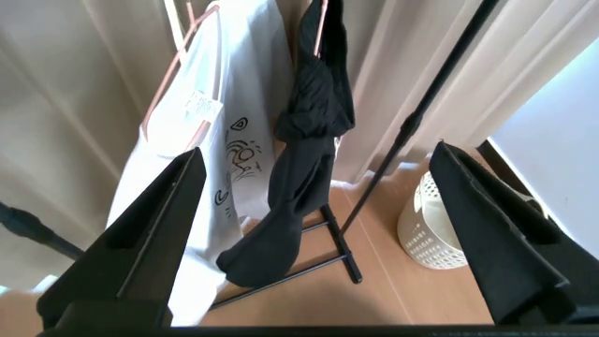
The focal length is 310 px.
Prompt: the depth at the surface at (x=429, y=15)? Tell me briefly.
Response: Approximately 0.65 m.

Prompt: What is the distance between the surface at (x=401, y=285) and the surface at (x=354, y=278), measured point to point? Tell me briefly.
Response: I'd say 0.21 m.

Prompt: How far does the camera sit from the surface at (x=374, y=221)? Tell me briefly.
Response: Roughly 1.46 m.

